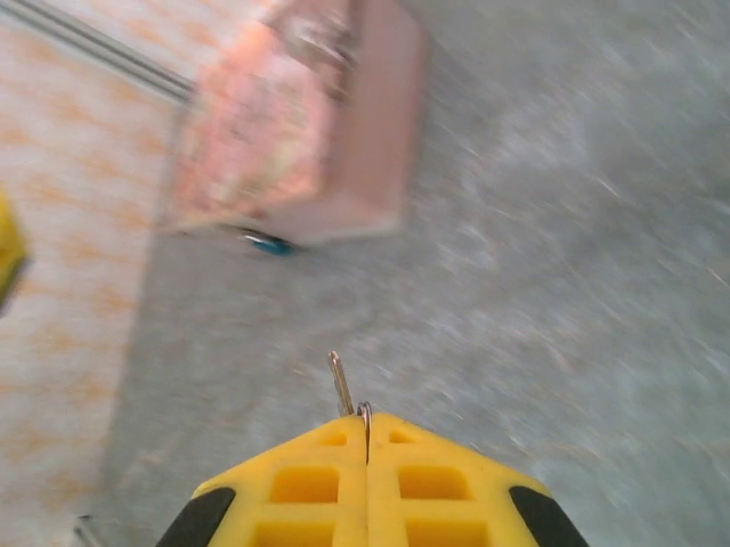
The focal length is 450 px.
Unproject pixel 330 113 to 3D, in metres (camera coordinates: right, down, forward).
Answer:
(-0.024, -0.096, 0.272)

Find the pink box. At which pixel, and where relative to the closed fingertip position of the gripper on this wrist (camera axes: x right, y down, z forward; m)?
(297, 125), offset (-0.048, -0.129, 0.197)

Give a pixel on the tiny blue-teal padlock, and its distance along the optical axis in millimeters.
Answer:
[269,242], 370 millimeters

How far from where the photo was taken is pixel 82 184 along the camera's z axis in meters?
0.705

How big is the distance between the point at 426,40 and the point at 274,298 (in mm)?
256

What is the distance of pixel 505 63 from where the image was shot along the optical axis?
0.951 ft

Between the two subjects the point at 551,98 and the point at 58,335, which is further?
the point at 58,335

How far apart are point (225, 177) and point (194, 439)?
0.284 meters

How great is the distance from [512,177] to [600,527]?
0.183 metres

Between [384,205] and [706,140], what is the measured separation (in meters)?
0.179

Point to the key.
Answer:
(342,386)

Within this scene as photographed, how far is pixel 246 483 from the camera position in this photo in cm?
6.6

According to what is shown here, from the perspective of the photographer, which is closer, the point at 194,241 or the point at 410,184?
the point at 410,184

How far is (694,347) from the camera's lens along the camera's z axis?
18.4cm

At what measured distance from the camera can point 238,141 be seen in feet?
1.153

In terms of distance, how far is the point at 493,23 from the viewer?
0.305m

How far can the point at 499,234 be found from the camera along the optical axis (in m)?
0.263

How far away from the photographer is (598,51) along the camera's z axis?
24.5 cm

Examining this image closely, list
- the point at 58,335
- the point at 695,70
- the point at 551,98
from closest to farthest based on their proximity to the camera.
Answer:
1. the point at 695,70
2. the point at 551,98
3. the point at 58,335

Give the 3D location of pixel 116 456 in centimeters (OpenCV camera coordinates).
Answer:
(-34.9, 25.8, 60.9)
